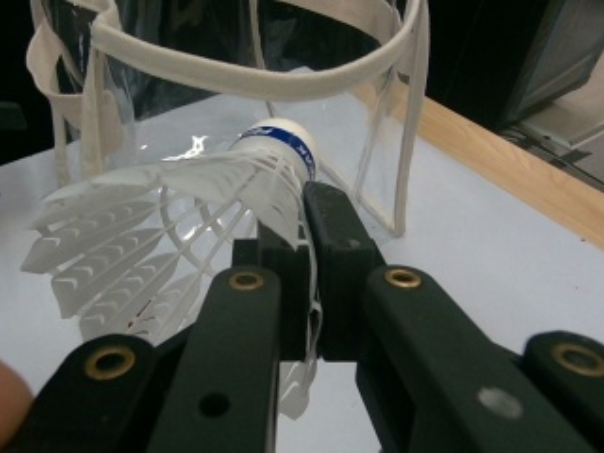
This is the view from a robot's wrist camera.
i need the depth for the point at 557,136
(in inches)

about 65.7 inches

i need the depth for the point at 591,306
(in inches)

about 12.5 inches

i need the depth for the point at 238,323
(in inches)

about 2.5 inches

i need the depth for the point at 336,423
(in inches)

about 10.0 inches

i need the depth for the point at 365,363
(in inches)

about 3.2 inches

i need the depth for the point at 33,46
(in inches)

about 9.7 inches

